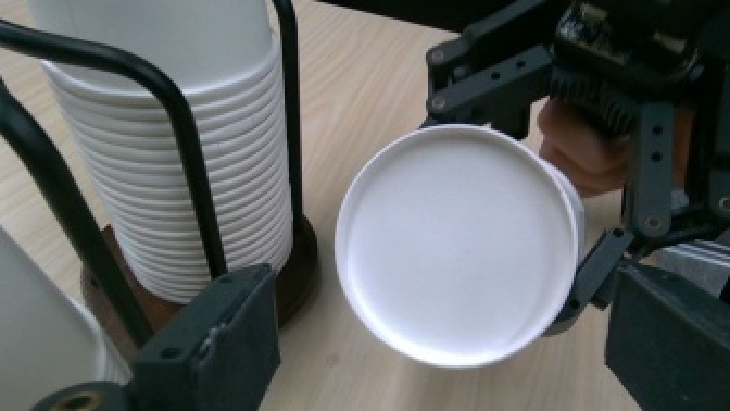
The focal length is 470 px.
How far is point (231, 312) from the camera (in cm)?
7.9
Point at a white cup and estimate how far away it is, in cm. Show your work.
Location: (459, 240)
Edges: (348, 192), (564, 299)
Apparent span = √((564 − 348)² + (299 − 192)²) = 241 px
Actual span ≈ 5.3 cm
Depth = focal length × actual span / apparent span = 470 × 5.3 / 241 = 10.3 cm
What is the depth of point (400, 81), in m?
0.392
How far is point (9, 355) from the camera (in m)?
0.104
